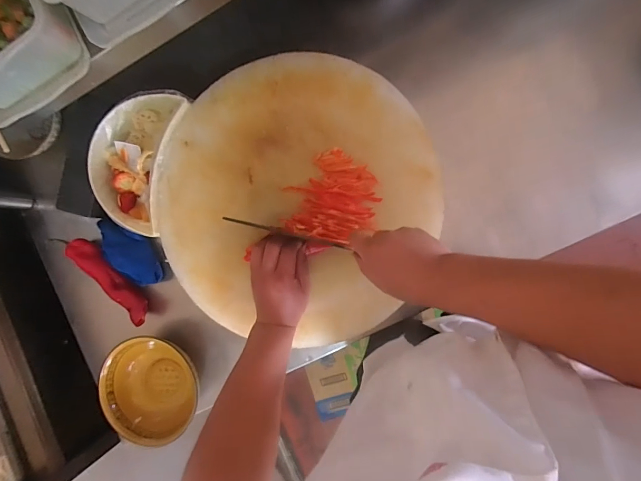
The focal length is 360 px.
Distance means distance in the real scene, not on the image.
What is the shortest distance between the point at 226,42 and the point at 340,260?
46.8 centimetres

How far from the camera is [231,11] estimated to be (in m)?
0.66

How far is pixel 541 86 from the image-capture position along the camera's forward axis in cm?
60.9

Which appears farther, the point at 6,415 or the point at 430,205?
the point at 6,415

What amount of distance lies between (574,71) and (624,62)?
0.224 feet

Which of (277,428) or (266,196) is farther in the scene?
(266,196)

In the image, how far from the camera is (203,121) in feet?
2.02

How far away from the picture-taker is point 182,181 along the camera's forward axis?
62.2cm

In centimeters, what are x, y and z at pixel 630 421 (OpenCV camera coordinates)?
(19.5, 11.4, 23.2)

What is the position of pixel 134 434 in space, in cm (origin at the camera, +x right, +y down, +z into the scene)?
(-33.2, 34.5, 64.7)

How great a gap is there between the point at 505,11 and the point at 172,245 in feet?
2.30

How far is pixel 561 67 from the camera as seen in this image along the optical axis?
61.3 cm

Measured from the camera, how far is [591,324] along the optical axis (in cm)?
28.5

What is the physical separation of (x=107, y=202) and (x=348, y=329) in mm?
474

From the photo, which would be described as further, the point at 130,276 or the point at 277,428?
the point at 130,276

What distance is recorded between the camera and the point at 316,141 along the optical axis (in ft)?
1.90

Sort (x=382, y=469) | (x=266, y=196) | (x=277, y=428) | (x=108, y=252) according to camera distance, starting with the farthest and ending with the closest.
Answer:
(x=108, y=252) > (x=266, y=196) > (x=277, y=428) > (x=382, y=469)

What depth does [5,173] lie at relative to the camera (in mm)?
689

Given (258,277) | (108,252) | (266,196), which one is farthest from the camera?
(108,252)

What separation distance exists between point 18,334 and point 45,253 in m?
0.17

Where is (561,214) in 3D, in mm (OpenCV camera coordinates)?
(376, -41, 573)

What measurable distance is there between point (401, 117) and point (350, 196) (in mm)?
144

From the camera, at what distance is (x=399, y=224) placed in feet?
1.85
